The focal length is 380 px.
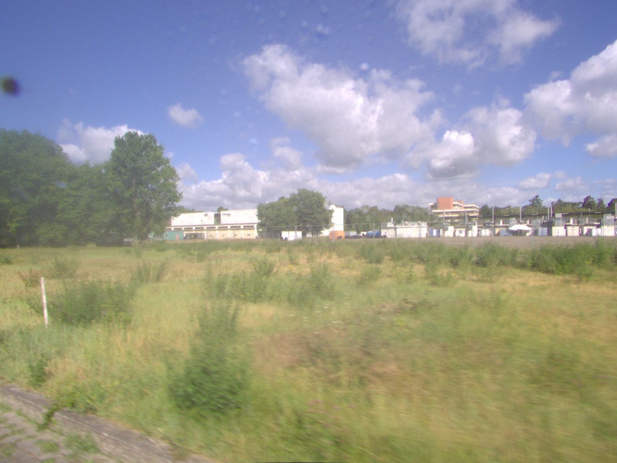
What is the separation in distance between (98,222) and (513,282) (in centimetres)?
4183

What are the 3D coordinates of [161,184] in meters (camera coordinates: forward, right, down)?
(36.06, -14.18, -4.33)

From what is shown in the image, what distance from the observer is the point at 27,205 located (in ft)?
135

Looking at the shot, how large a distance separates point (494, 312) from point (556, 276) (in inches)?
240

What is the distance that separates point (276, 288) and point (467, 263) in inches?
303

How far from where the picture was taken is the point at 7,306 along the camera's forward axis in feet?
23.7

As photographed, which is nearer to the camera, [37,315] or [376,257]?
[37,315]

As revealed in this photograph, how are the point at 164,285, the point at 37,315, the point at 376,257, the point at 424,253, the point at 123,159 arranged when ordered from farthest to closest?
the point at 123,159 > the point at 376,257 > the point at 424,253 > the point at 164,285 > the point at 37,315

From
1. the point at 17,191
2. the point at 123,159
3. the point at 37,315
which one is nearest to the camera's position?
the point at 37,315

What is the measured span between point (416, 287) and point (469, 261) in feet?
17.6

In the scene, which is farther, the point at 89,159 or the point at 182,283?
the point at 89,159

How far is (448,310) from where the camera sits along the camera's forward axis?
6.36 meters

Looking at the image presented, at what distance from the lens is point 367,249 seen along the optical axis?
17.4 m

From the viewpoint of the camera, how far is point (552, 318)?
21.2ft

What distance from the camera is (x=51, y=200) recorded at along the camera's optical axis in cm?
4136

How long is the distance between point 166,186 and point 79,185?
13267 mm

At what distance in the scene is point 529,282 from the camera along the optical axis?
1006 centimetres

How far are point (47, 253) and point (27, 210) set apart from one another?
58.9 feet

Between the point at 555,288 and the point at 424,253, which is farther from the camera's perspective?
the point at 424,253

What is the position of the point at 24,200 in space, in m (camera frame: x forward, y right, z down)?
(42.06, -32.31, -3.40)

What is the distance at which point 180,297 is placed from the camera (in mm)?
8197

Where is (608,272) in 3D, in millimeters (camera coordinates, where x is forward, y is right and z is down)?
(11269, 8708, 1166)

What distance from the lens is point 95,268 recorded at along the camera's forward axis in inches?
684
